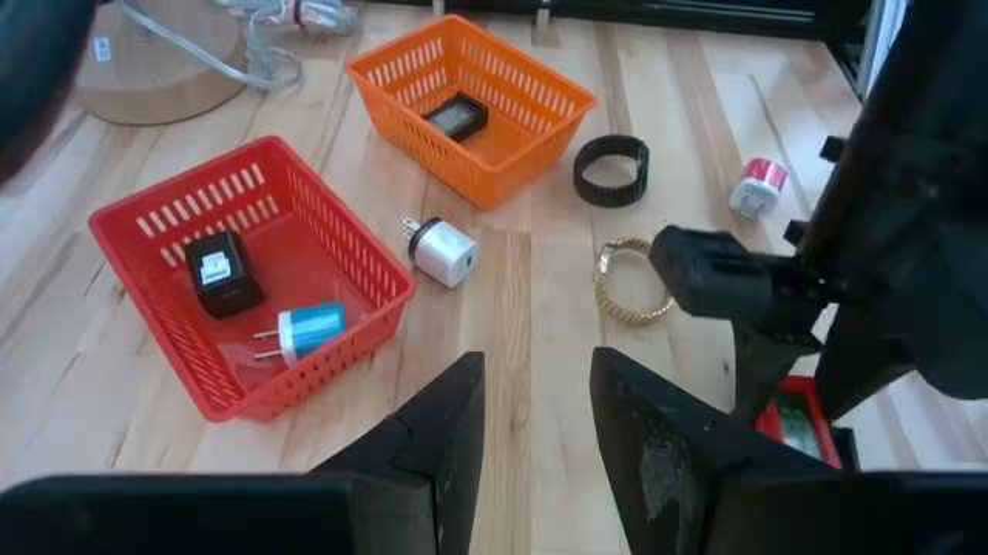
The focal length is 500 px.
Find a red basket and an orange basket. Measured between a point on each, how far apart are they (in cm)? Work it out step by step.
Red basket: at (255, 193), depth ~ 32.2 cm
Orange basket: at (448, 59), depth ~ 41.9 cm
Difference in the image plane ~ 17.4 cm
Depth difference = 41.9 - 32.2 = 9.7 cm
Distance = sqrt(difference in the image plane**2 + depth difference**2) = sqrt(17.4**2 + 9.7**2) = 19.9 cm
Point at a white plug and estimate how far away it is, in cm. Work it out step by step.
Location: (440, 247)
Edges: (408, 230), (471, 270)
Size in pixels = sqrt((471 - 408)**2 + (270 - 230)**2) = 75 px
Real size ~ 4.7 cm
Distance = focal length * real size / size in pixels = 500 * 4.7 / 75 = 31.3 cm
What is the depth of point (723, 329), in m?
0.32
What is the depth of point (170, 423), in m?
0.27
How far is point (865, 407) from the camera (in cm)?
29.8
